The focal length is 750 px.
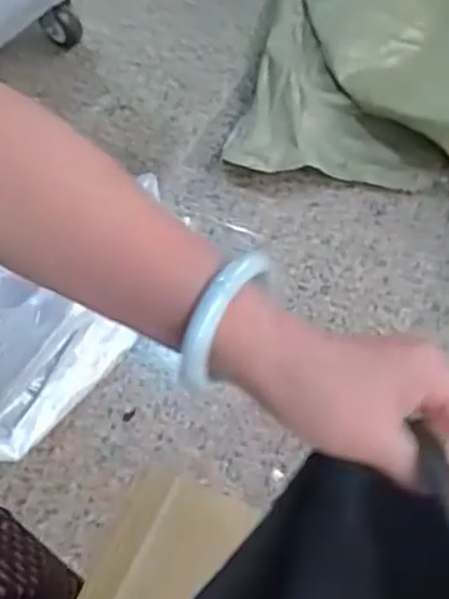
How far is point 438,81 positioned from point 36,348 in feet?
3.492

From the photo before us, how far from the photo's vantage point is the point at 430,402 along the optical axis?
0.331m

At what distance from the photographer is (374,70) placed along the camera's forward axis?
178.4cm

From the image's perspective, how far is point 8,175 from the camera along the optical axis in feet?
1.113

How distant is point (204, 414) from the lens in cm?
138.0

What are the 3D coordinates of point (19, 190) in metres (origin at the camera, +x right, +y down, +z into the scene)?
(-0.087, -0.047, 0.339)

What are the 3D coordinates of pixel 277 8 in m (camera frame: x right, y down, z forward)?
(0.136, -0.720, 1.892)

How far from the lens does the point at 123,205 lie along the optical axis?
13.00 inches

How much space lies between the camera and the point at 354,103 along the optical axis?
1.679 m

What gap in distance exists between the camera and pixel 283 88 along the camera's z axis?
174.6 cm

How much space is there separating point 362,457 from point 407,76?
62.20 inches

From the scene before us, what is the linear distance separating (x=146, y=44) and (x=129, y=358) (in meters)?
0.853

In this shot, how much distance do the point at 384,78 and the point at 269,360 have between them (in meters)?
1.583

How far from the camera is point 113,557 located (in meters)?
0.550

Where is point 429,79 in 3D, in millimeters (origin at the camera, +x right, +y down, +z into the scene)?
(477, -508, 1722)

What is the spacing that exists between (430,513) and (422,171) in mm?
1361

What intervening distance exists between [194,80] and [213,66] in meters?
0.056

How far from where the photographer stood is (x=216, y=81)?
5.874ft
